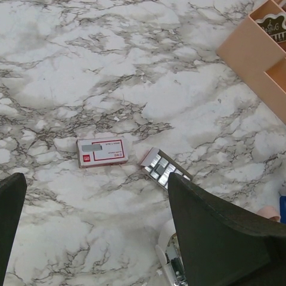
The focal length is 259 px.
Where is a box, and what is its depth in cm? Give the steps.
Pixel: (102, 152)
Opposite edges: (77, 153), (127, 149)
Size in pixels = √((127 - 77)² + (153 - 149)²) = 50 px
Real size ≈ 6.9 cm
Depth = focal length · real size / size in pixels = 259 · 6.9 / 50 = 35.7 cm
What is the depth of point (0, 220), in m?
0.113
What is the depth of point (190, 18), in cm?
47.8
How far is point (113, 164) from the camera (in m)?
0.368
